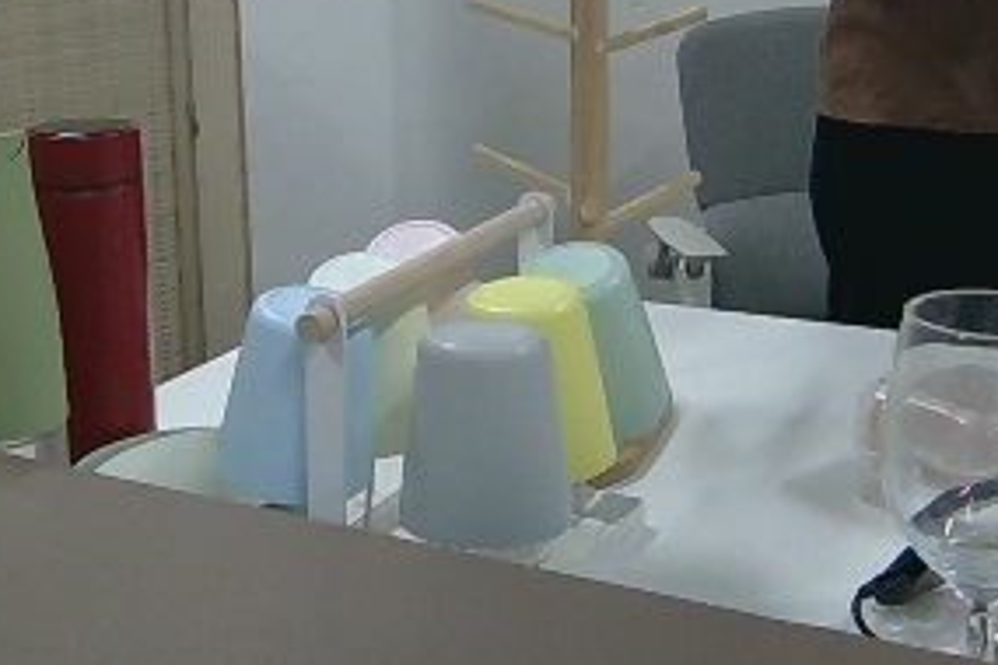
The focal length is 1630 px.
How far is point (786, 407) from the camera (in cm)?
106.9
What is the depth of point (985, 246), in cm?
140.0
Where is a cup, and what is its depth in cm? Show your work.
Location: (488, 467)
Endpoints: (411, 435), (558, 435)
Span in the image = 558 - 411 = 147 px
Actual span: about 6.2 cm
Distance = focal length * actual span / span in the image = 1630 * 6.2 / 147 = 68.7 cm
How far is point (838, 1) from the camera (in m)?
1.451
